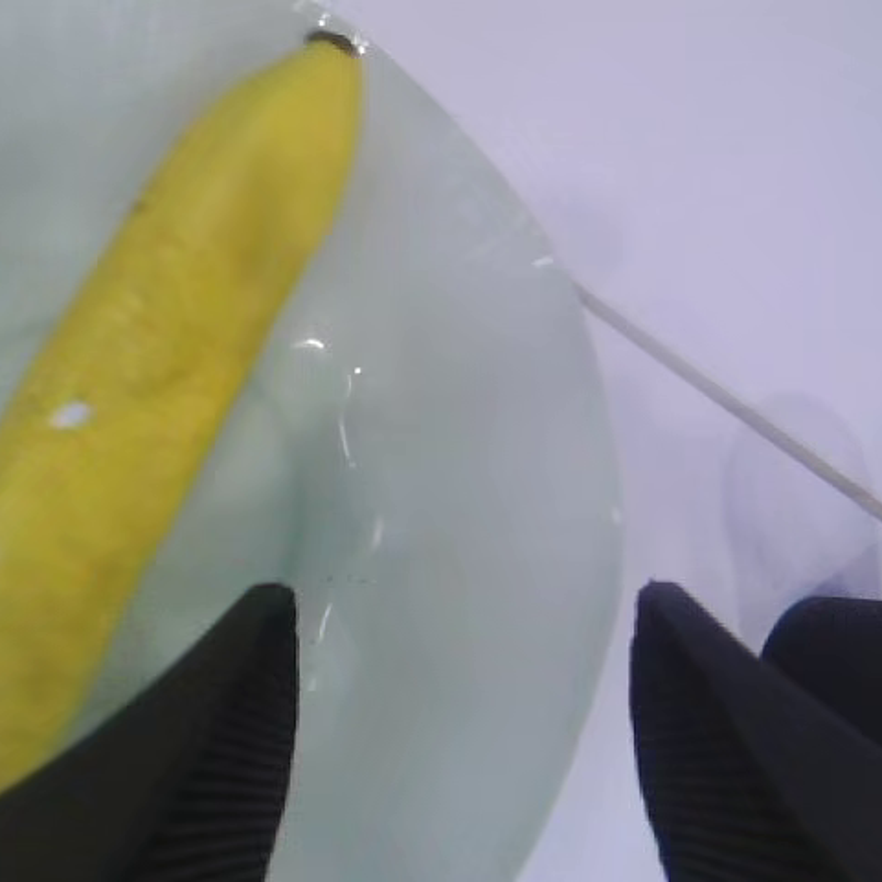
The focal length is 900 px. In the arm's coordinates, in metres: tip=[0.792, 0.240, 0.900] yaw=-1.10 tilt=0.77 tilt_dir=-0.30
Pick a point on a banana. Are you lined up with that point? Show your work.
Banana: at (85, 473)
Where the gripper would land if lowered straight down: (190, 603)
Gap right in the image ~ -0.035 m
Gap up in the image ~ 0.026 m
Image right, in the arm's axes = (cos(yaw), sin(yaw)) = (cos(-1.10), sin(-1.10)) = (0.454, -0.891)
Image up, in the arm's axes = (-sin(yaw), cos(yaw)) = (0.891, 0.454)
Move = gap right * image right + gap up * image up = -0.035 * (0.454, -0.891) + 0.026 * (0.891, 0.454) = (0.007, 0.043) m
Goal = tip + move = (0.792, 0.240) + (0.007, 0.043) = (0.799, 0.283) m
Length of the move = sqrt(0.007**2 + 0.043**2) = 0.044 m
Lined up (within 0.02 m)? 0.044 >= 0.02, so no
